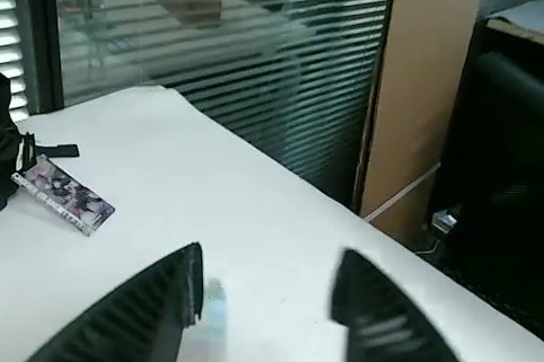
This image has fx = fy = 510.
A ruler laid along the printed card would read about 9 centimeters.
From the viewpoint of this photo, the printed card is 52 centimeters away.
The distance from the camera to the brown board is 114 centimeters.
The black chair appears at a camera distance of 53 centimeters.
